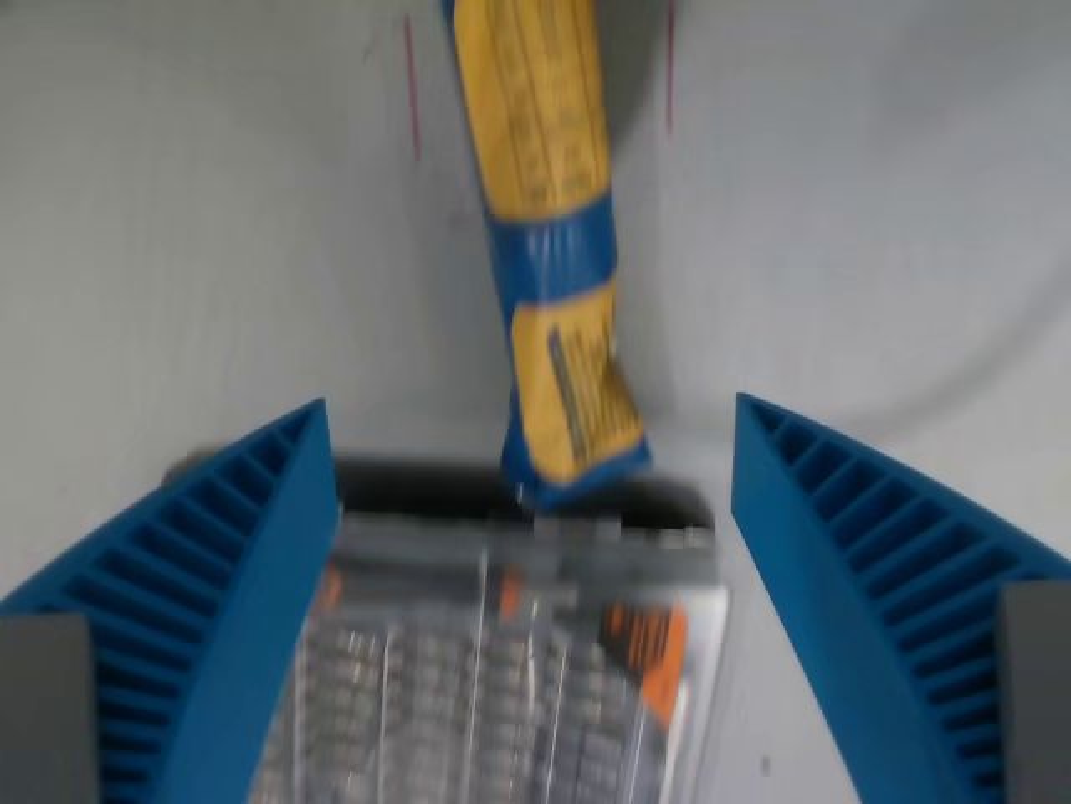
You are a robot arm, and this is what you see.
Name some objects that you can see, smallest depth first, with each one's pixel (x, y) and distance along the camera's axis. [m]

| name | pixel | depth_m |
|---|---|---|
| yellow and blue wrapper | [531, 79] | 0.223 |
| clear plastic box | [435, 662] | 0.302 |

